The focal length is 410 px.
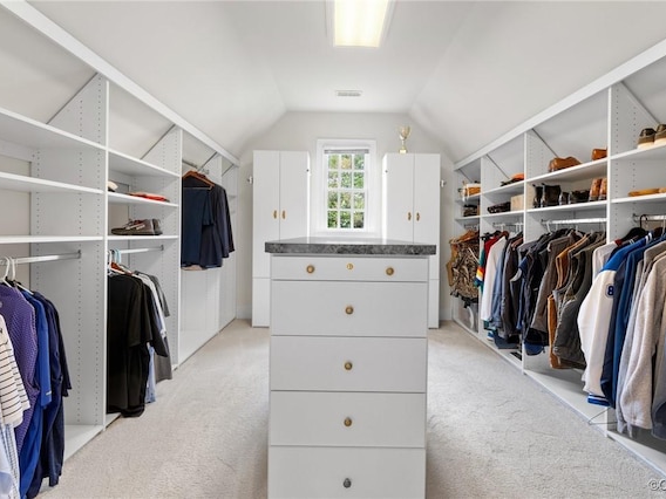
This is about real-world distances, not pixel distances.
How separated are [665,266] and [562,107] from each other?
4.89 feet

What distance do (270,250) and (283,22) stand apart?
223 cm

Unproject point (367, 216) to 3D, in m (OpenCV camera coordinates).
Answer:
(0.46, -0.45, 5.52)

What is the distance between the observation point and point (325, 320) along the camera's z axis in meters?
1.61

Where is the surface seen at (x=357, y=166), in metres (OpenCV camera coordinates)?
(0.33, -1.11, 5.57)

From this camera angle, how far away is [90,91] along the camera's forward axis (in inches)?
93.5

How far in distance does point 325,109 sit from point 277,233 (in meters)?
1.74

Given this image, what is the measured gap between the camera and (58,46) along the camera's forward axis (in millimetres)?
2049

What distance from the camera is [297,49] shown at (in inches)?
139

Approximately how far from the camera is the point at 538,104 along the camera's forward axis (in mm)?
3131

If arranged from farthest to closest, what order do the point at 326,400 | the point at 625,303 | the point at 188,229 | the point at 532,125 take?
1. the point at 188,229
2. the point at 532,125
3. the point at 625,303
4. the point at 326,400

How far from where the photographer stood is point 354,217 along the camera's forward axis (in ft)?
18.3

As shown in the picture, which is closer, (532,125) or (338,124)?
(532,125)

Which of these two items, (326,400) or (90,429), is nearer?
(326,400)

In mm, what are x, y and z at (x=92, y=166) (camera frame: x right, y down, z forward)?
(-1357, -467, 2384)

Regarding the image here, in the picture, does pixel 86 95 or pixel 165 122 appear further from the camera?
pixel 165 122

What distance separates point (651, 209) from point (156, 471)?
3.01 m

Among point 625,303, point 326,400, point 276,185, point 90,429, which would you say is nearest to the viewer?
point 326,400

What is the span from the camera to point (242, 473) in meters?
2.00

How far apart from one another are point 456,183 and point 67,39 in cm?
453

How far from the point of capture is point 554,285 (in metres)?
2.76

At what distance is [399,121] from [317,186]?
4.53ft

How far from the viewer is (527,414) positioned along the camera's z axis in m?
2.64
